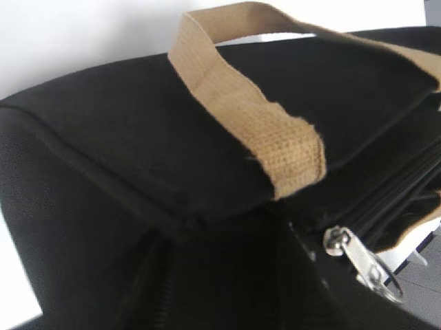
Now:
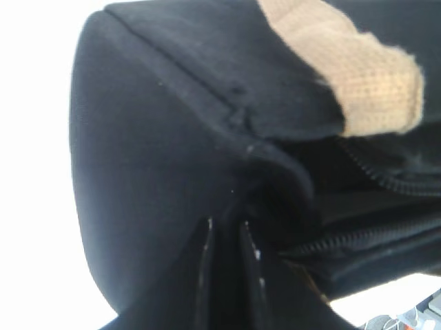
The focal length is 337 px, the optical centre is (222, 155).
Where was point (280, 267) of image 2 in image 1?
on the gripper
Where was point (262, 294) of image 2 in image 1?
on the gripper
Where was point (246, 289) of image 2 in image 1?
on the gripper
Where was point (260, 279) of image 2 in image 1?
on the gripper
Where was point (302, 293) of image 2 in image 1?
on the gripper
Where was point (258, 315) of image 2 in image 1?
on the gripper
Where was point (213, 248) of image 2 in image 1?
on the gripper
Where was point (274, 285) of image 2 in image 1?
on the gripper
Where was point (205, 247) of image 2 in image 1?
on the gripper
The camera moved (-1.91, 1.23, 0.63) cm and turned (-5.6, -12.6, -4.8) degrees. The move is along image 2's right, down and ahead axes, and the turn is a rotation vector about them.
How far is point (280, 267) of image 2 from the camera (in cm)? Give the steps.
Same point in image 1: it moves with the camera, so can't triangulate
Depth by eye ≈ 8.6 cm
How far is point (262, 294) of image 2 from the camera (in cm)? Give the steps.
Same point in image 1: it moves with the camera, so can't triangulate
Depth by eye ≈ 7.3 cm
